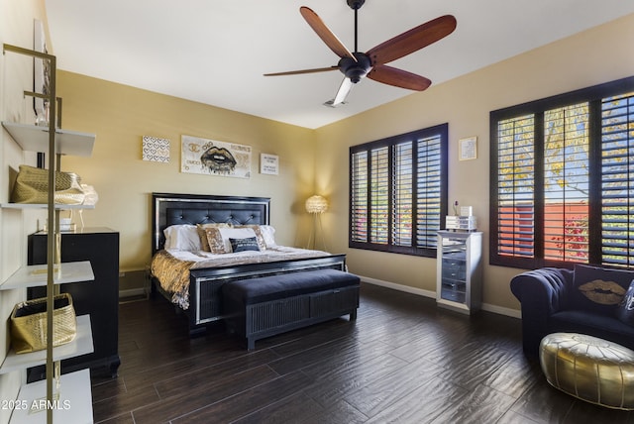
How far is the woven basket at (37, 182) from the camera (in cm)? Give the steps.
Endpoints: (11, 189), (84, 194)
Actual span ≈ 32.7 cm
Apparent span = √((84 - 11)² + (194 - 189)²) = 73 px
Focal length ≈ 290 px
Distance = focal length × actual span / apparent span = 290 × 32.7 / 73 = 129.9 cm
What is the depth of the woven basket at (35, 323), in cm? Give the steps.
Endpoints: (9, 331), (75, 318)
Actual span ≈ 30.9 cm
Apparent span = √((75 - 9)² + (331 - 318)²) = 67 px
Distance = focal length × actual span / apparent span = 290 × 30.9 / 67 = 133.7 cm
